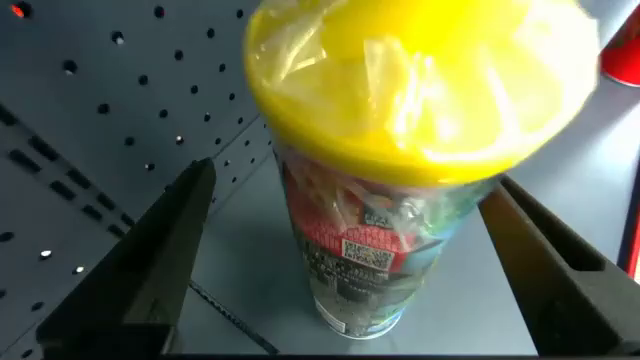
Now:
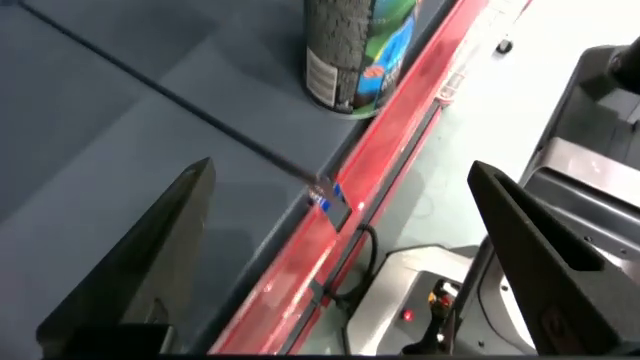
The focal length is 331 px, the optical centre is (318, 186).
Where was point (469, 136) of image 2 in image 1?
hidden
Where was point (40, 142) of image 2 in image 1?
out of view
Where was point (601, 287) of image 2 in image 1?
on the gripper
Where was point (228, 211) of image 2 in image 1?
out of view
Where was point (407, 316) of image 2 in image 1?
out of view
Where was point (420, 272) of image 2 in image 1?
out of view
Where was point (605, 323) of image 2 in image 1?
on the gripper
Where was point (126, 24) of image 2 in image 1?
[279, 297]
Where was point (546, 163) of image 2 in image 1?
out of view
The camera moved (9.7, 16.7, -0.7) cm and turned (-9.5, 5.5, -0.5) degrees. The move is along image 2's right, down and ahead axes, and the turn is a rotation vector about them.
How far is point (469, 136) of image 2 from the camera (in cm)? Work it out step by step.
Match in image 1: hidden, so can't triangulate
Estimated depth ≈ 128.4 cm
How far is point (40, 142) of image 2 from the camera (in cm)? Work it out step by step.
Match in image 1: out of view, so can't triangulate
Estimated depth ≈ 21.2 cm
